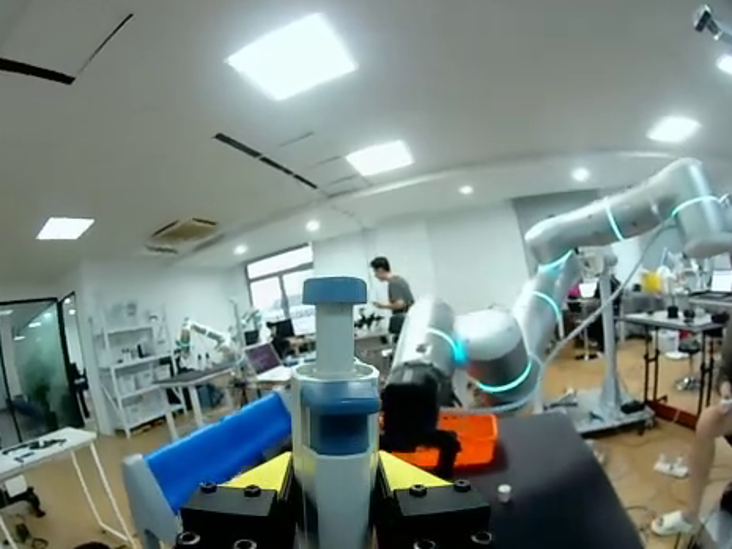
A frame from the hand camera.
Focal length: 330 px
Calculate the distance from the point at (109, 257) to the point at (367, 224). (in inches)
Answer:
~168.0 in
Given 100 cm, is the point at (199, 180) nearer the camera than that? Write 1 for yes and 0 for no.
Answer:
0
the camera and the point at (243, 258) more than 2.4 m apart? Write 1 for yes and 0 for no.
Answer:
1
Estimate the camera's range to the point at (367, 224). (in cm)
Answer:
~572.4 cm
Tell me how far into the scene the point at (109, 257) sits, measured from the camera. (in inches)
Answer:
~157.5 in
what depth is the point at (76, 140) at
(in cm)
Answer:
~154.2 cm
